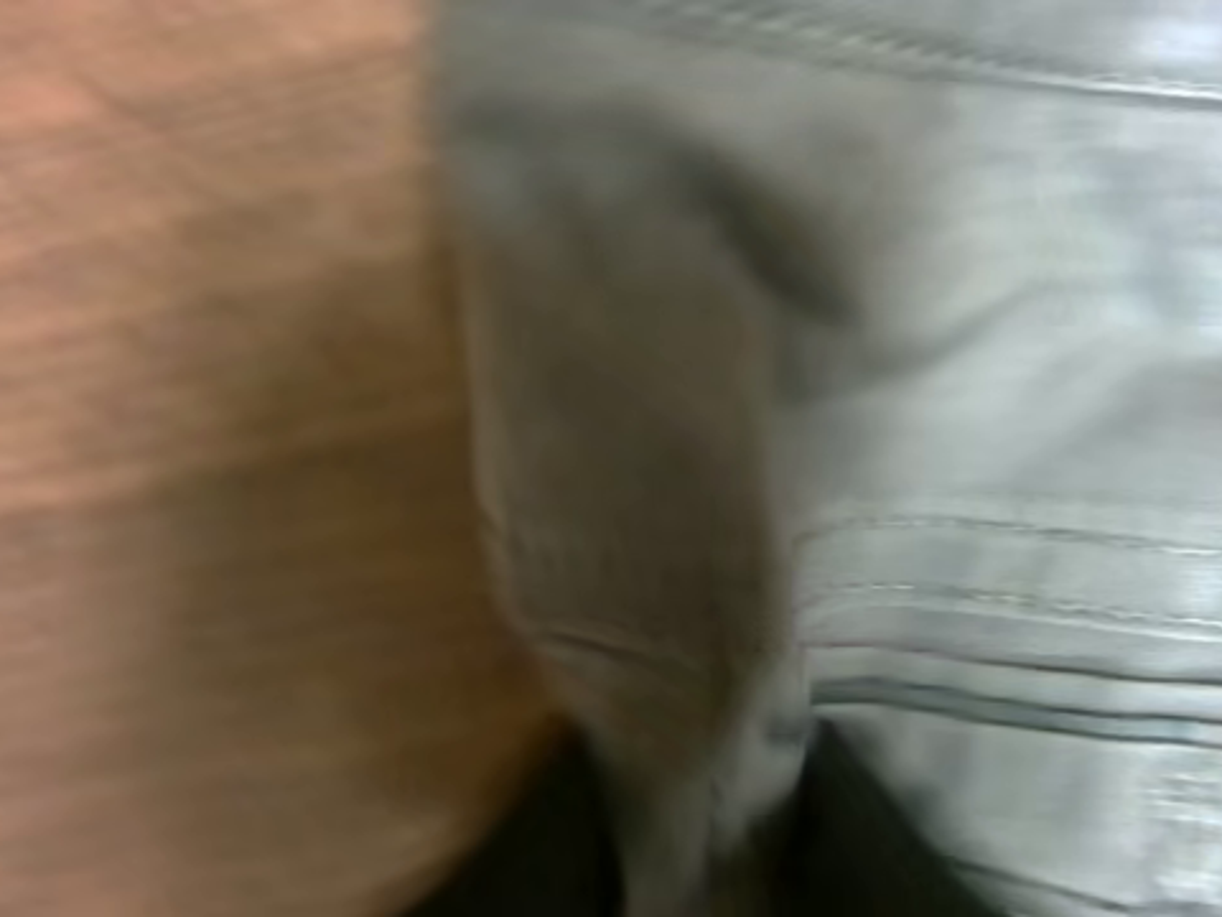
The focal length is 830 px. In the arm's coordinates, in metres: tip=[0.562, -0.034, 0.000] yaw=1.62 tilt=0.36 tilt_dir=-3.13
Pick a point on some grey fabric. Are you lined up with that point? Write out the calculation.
Grey fabric: pixel (1001, 296)
Spot straight below the gripper: (705, 753)
Offset right in the picture ≈ 0.031 m
Offset up in the picture ≈ 0.053 m
Picture right, in the arm's axes = (cos(yaw), sin(yaw)) = (cos(1.62), sin(1.62)) = (-0.049, 0.999)
Picture up, in the arm's axes = (-sin(yaw), cos(yaw)) = (-0.999, -0.049)
Move = offset right × picture right + offset up × picture up = 0.031 × (-0.049, 0.999) + 0.053 × (-0.999, -0.049) = (-0.054, 0.028) m
Target = tip + move = (0.562, -0.034) + (-0.054, 0.028) = (0.508, -0.006) m
Distance to move = √((-0.054)² + 0.028²) = 0.061 m
Lined up (within 0.02 m)? 0.061 ≥ 0.02, so no
